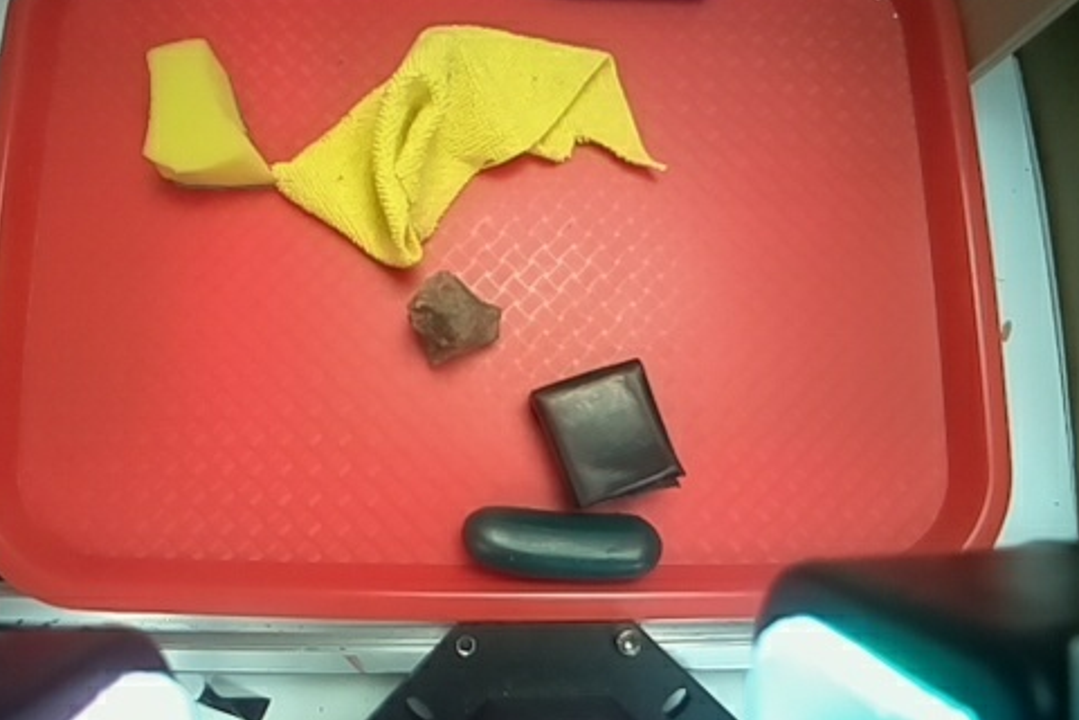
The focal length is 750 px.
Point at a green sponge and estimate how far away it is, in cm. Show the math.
Location: (194, 122)
Endpoints: (145, 147), (237, 104)
Apparent span = √((237 − 145)² + (147 − 104)²) = 102 px
Physical span ≈ 4.6 cm
Depth = focal length × physical span ÷ apparent span = 750 × 4.6 ÷ 102 = 33.8 cm
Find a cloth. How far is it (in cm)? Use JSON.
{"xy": [450, 127], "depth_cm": 33.6}
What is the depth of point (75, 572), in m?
0.310
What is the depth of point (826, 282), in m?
0.342
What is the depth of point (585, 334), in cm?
33.7
